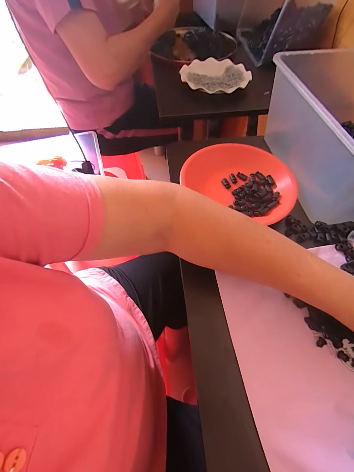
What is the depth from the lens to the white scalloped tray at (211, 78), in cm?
58.6
